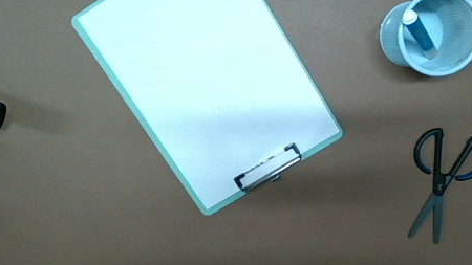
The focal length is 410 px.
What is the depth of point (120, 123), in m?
0.53
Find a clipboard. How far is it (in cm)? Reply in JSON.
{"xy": [204, 66], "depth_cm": 52.0}
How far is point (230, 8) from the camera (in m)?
0.51
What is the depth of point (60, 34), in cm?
51.2
